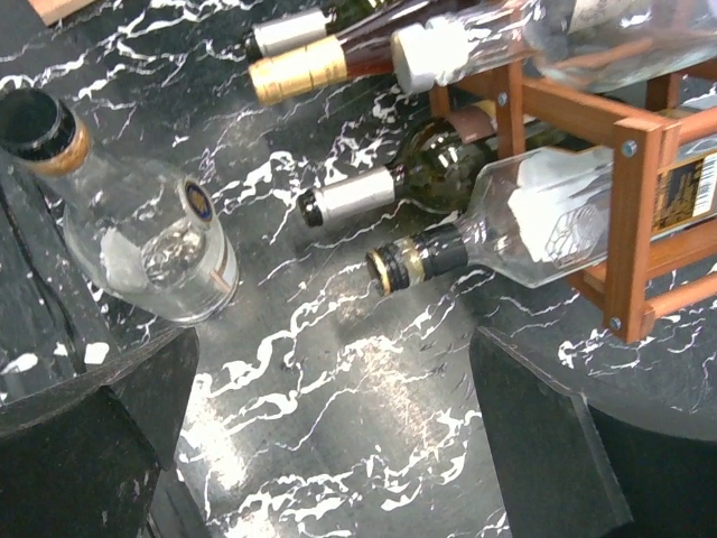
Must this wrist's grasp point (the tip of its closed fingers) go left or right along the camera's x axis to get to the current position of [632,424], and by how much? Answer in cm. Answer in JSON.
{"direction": "right", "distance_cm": 4.9}

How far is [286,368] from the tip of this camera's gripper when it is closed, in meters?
0.28

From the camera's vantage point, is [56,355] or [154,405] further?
[56,355]

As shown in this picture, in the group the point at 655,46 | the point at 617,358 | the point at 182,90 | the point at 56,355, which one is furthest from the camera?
the point at 182,90

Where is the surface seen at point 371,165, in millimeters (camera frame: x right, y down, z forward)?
(12, -99, 466)

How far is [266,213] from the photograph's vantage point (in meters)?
0.45

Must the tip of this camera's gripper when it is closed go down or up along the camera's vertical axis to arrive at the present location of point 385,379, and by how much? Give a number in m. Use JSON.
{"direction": "down", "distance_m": 0.074}

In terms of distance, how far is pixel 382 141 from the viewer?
473 mm

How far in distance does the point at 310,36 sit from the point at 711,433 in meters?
0.40

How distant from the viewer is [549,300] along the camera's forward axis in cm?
44.8

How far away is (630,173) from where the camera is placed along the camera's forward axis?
0.23 m

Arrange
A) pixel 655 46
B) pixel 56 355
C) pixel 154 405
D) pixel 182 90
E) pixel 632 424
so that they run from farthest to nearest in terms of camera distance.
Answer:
pixel 182 90 > pixel 56 355 > pixel 655 46 > pixel 154 405 > pixel 632 424

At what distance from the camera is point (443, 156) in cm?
35.9

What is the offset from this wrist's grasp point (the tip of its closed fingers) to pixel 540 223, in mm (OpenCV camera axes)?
(111, -46, 130)

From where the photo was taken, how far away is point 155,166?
0.28 metres

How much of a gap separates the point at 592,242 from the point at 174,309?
282 mm

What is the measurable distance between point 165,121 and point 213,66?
75 millimetres

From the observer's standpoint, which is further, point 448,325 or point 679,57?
point 448,325

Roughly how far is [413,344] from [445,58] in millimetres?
248

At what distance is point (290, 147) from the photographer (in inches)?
18.25

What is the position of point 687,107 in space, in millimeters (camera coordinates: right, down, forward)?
(214, -105, 323)

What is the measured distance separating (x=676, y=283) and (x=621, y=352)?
90 millimetres

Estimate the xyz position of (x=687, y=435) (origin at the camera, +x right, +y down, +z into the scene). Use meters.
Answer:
(0.043, 0.022, 0.065)

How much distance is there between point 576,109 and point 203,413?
347 millimetres

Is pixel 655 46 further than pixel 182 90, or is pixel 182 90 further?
pixel 182 90

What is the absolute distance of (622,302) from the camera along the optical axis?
27.1cm

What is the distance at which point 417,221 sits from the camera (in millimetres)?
457
